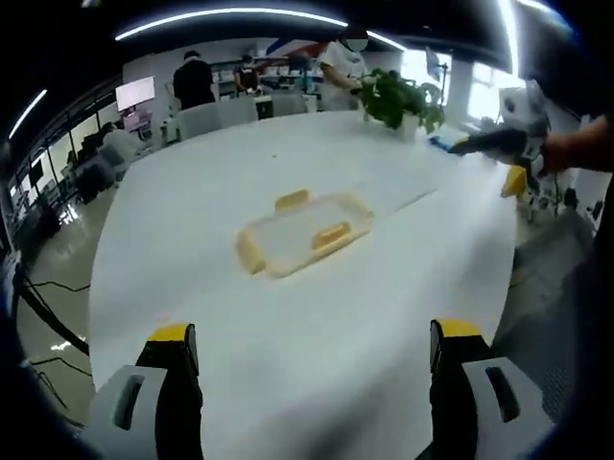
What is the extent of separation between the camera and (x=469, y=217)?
0.33 metres

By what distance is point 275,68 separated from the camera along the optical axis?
3583mm

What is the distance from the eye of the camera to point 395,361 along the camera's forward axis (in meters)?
0.15

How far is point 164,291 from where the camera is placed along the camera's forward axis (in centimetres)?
20.2

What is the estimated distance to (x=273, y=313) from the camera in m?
0.20

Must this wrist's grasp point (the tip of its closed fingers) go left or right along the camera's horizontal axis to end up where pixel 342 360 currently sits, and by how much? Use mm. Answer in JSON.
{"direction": "right", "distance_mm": 29}

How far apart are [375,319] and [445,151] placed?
0.80 meters

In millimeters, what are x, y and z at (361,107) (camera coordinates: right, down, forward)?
(252, -648, 916)

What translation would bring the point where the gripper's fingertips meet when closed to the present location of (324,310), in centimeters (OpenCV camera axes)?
(1.4, 3.3, 7.5)

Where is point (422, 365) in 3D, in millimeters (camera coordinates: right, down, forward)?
(107, 133, 145)

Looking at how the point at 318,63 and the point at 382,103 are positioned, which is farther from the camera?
the point at 318,63

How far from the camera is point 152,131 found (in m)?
2.76

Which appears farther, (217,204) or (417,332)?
(217,204)

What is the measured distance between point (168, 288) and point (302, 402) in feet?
0.68

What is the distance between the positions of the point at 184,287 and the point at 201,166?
1.345ft

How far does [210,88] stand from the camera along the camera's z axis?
1674mm

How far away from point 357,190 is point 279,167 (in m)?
0.19

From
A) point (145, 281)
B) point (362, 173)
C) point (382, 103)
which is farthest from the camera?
point (382, 103)

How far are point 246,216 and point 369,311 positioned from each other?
234 millimetres

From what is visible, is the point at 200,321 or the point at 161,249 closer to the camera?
the point at 200,321

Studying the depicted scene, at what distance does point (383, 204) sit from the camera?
348mm

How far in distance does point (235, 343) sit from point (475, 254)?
359 mm

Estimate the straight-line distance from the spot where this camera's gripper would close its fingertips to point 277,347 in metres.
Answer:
0.08

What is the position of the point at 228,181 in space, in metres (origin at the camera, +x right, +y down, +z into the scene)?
(-0.186, -0.107, 0.412)

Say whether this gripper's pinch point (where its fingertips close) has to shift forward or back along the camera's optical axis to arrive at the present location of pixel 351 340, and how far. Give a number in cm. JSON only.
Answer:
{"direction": "forward", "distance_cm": 5.0}

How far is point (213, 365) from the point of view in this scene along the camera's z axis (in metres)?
0.15

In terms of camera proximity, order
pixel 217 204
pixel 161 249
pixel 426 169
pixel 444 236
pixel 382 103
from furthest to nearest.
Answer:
pixel 382 103 → pixel 426 169 → pixel 217 204 → pixel 444 236 → pixel 161 249
